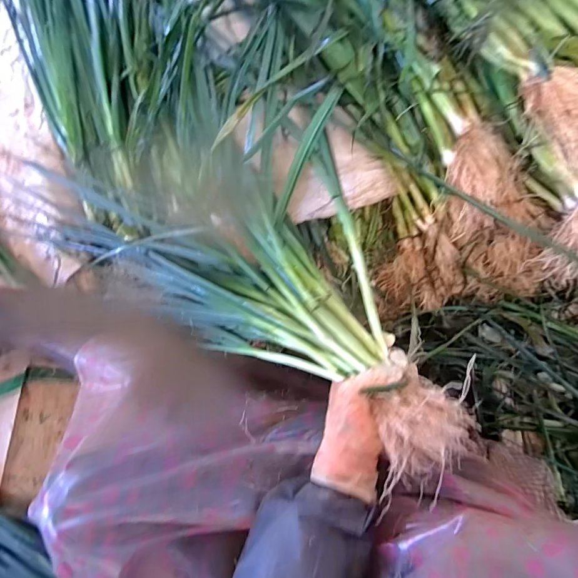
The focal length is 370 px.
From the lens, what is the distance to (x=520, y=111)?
17.03 inches

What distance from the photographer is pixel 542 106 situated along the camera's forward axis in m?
0.412

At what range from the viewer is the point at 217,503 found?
0.387 meters

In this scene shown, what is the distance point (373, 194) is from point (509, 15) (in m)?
0.249

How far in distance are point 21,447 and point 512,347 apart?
0.958m

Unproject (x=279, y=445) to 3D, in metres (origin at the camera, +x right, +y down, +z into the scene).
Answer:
(-0.010, 0.180, 0.425)

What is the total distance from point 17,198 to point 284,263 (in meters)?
0.508

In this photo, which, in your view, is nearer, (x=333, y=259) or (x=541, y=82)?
(x=541, y=82)

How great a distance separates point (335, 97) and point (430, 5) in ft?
0.506

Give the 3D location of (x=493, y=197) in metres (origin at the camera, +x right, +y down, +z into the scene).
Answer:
(0.255, -0.115, 0.463)

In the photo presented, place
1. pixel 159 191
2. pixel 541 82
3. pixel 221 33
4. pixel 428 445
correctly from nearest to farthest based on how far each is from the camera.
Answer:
pixel 428 445 < pixel 541 82 < pixel 221 33 < pixel 159 191

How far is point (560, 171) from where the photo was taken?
0.423m

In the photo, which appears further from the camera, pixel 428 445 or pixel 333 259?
pixel 333 259

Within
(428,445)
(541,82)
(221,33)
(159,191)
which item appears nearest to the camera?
(428,445)

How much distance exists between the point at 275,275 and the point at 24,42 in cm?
60.8

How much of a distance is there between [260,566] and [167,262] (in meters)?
0.386

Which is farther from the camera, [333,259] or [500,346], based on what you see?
[500,346]

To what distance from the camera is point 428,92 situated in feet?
1.556

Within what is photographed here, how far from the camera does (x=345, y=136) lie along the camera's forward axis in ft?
1.685

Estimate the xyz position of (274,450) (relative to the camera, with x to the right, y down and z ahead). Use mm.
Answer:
(-16, 183, 419)

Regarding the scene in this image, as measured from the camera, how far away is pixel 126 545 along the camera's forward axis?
0.355m

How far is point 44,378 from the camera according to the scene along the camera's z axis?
0.773 m

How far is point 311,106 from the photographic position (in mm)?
487
